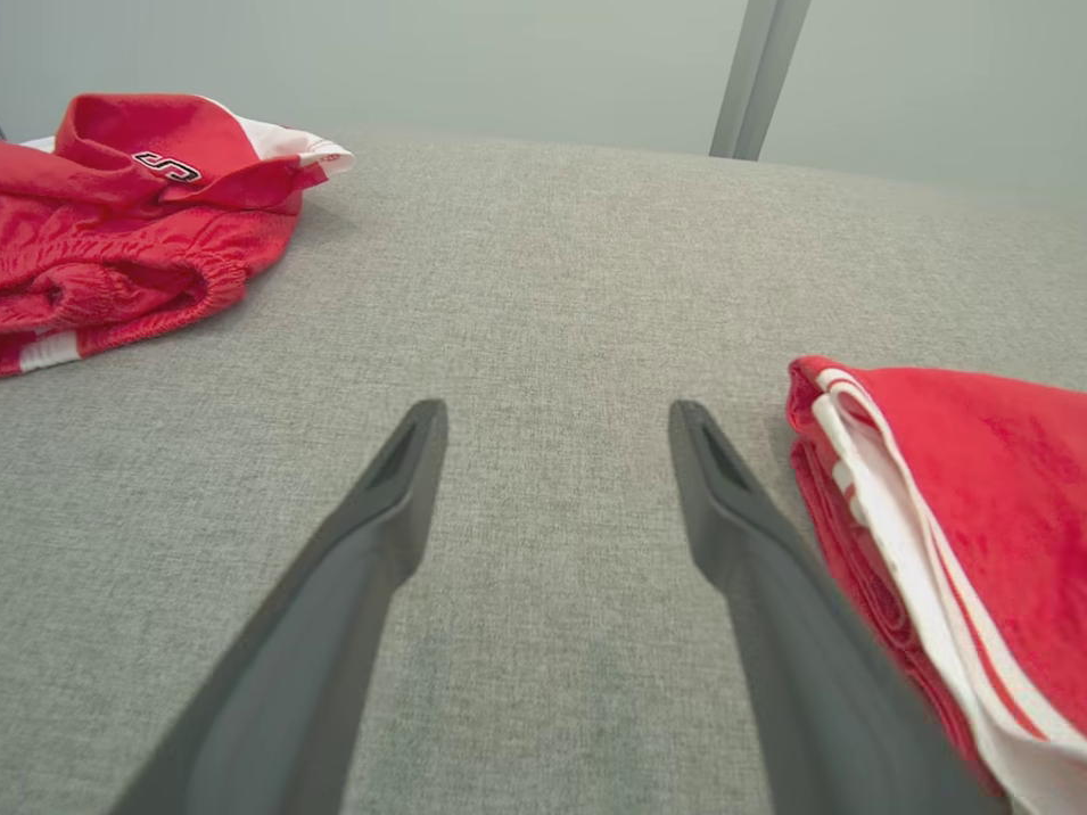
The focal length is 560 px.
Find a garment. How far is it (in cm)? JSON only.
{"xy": [72, 241], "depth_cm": 20.1}
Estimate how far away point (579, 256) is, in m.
0.263
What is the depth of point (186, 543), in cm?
15.5
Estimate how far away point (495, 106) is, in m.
0.673
